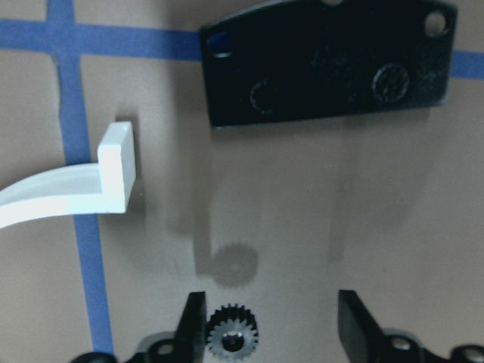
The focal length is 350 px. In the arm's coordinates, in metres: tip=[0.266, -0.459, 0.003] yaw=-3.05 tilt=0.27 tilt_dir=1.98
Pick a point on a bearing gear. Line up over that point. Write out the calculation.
Bearing gear: pixel (232, 339)
Where the gripper would land: (267, 290)
Error right in the image ≈ -0.019 m
Error up in the image ≈ -0.005 m
Image right, in the arm's axes = (cos(yaw), sin(yaw)) = (cos(-3.05), sin(-3.05)) = (-0.996, -0.091)
Image up, in the arm's axes = (-sin(yaw), cos(yaw)) = (0.091, -0.996)
Move = error right * image right + error up * image up = -0.019 * (-0.996, -0.091) + (-0.005) * (0.091, -0.996) = (0.018, 0.007) m
New position = tip + move = (0.266, -0.459) + (0.018, 0.007) = (0.284, -0.452) m
Length of the move = sqrt(0.018^2 + 0.007^2) = 0.019 m
Lined up before the move (within 0.02 m)? 0.019 < 0.02, so yes
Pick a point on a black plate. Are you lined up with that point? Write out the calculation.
Black plate: pixel (326, 64)
Where the gripper would land: (267, 290)
Error right in the image ≈ 0.018 m
Error up in the image ≈ 0.106 m
Image right, in the arm's axes = (cos(yaw), sin(yaw)) = (cos(-3.05), sin(-3.05)) = (-0.996, -0.091)
Image up, in the arm's axes = (-sin(yaw), cos(yaw)) = (0.091, -0.996)
Move = error right * image right + error up * image up = 0.018 * (-0.996, -0.091) + 0.106 * (0.091, -0.996) = (-0.008, -0.107) m
New position = tip + move = (0.266, -0.459) + (-0.008, -0.107) = (0.258, -0.566) m
Length of the move = sqrt((-0.008)^2 + (-0.107)^2) = 0.107 m
Lined up (within 0.02 m)? 0.107 >= 0.02, so no
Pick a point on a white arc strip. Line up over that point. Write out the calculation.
White arc strip: pixel (75, 186)
Where the gripper would land: (267, 290)
Error right in the image ≈ -0.072 m
Error up in the image ≈ 0.068 m
Image right, in the arm's axes = (cos(yaw), sin(yaw)) = (cos(-3.05), sin(-3.05)) = (-0.996, -0.091)
Image up, in the arm's axes = (-sin(yaw), cos(yaw)) = (0.091, -0.996)
Move = error right * image right + error up * image up = -0.072 * (-0.996, -0.091) + 0.068 * (0.091, -0.996) = (0.078, -0.061) m
New position = tip + move = (0.266, -0.459) + (0.078, -0.061) = (0.344, -0.520) m
Length of the move = sqrt(0.078^2 + (-0.061)^2) = 0.099 m
Lined up before the move (within 0.02 m)? 0.099 >= 0.02, so no
